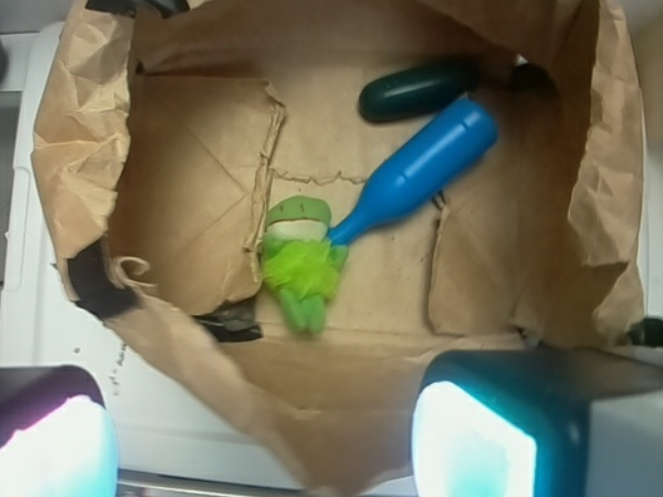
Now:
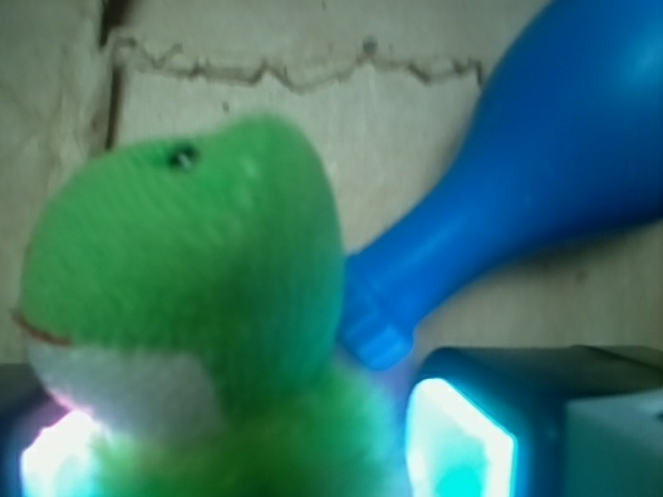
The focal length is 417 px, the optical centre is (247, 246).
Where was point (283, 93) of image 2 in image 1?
[315, 186]
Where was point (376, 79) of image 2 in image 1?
[340, 182]
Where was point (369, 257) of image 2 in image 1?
[335, 230]
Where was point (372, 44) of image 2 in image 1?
[340, 172]
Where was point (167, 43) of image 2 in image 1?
[283, 170]
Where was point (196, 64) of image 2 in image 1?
[292, 177]
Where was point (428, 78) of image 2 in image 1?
[355, 183]
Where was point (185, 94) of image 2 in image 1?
[288, 185]
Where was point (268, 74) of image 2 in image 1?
[311, 181]
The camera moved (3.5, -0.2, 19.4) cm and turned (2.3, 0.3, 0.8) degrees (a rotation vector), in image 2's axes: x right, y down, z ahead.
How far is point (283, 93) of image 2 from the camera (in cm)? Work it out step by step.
Same point in image 1: (315, 186)
Lens distortion: small
With the camera's turn undone = (315, 186) rotated by (-2.3, -0.3, -0.8) degrees = (312, 202)
Shift in y = 202 - 93 = 109 px
Pixels from centre = 202 - 246 = -44 px
Depth = (focal length · move down - pixels from centre · move ahead) / shift = (417 · (-0.2) - (-44) · 19.4) / 109 = (-83.4 - (-853.6)) / 109 = 770.2 / 109 = 7.1 cm
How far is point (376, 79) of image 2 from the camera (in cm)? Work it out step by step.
Same point in image 1: (340, 182)
Lens distortion: small
With the camera's turn undone = (340, 182) rotated by (-2.3, -0.3, -0.8) degrees = (336, 198)
Shift in y = 198 - 79 = 119 px
Pixels from centre = 198 - 246 = -48 px
Depth = (focal length · move down - pixels from centre · move ahead) / shift = (417 · (-0.2) - (-48) · 19.4) / 119 = (-83.4 - (-931.2)) / 119 = 847.8 / 119 = 7.1 cm
